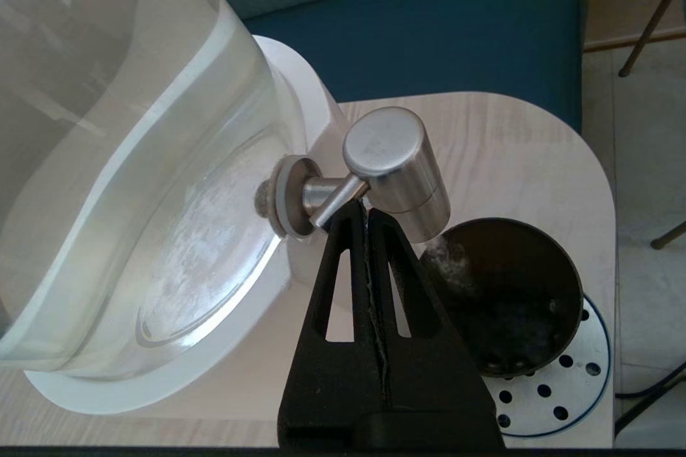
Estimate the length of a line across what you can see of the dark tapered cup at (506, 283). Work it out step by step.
True span ≈ 7.3 cm
Edges: (471, 220), (551, 361)
Span in the image = √((551 − 471)² + (361 − 220)²) = 162 px
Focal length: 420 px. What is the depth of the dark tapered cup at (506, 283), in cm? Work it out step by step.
Distance = focal length × true span ÷ span in the image = 420 × 7.3 ÷ 162 = 18.9 cm
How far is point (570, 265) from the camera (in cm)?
18.6
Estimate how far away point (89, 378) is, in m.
0.176
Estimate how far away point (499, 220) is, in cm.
20.3
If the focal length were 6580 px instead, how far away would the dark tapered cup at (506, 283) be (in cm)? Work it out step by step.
Distance = focal length × true span ÷ span in the image = 6580 × 7.3 ÷ 162 = 296.5 cm
